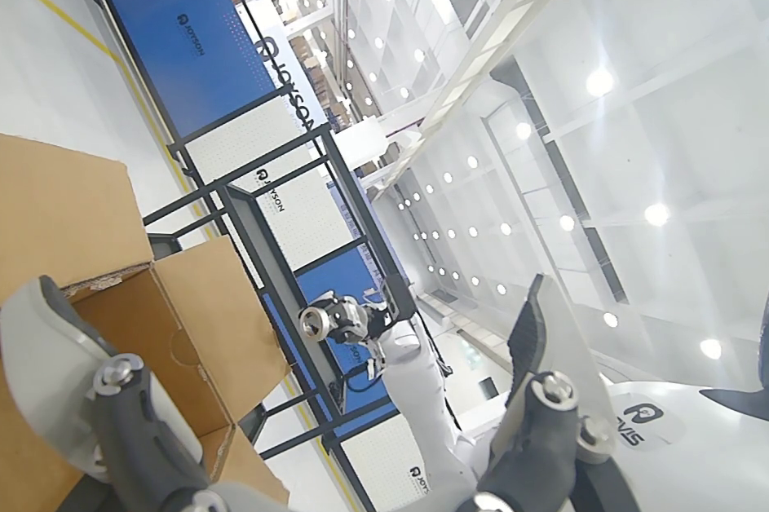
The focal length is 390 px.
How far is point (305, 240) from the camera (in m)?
3.294
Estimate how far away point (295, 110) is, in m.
3.249
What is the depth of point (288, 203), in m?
3.272
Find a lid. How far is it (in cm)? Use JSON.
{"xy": [213, 295], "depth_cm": 51.6}
